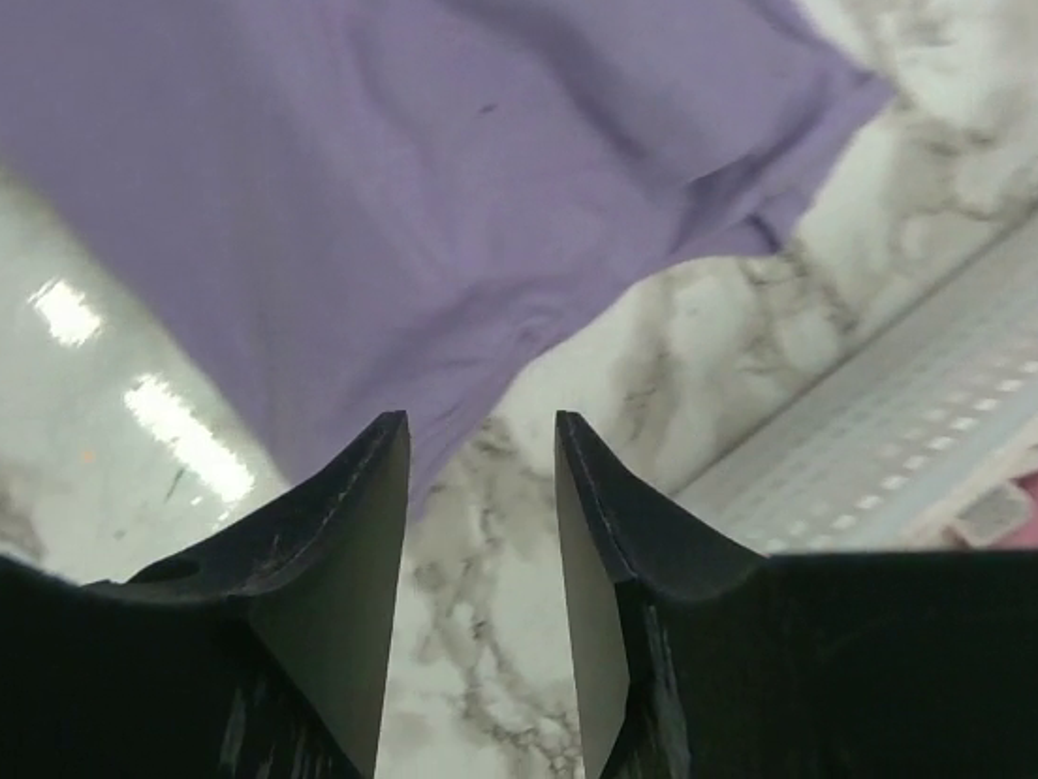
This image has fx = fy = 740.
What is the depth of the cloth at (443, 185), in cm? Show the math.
Real size ≈ 28.0 cm
Endpoints: (32, 185), (818, 185)
Size in pixels = 818 − 32 = 786 px
Depth = focal length × real size ÷ size in pixels = 740 × 28.0 ÷ 786 = 26.4 cm
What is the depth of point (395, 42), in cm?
23.5
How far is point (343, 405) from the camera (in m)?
0.265
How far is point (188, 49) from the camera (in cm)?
21.6
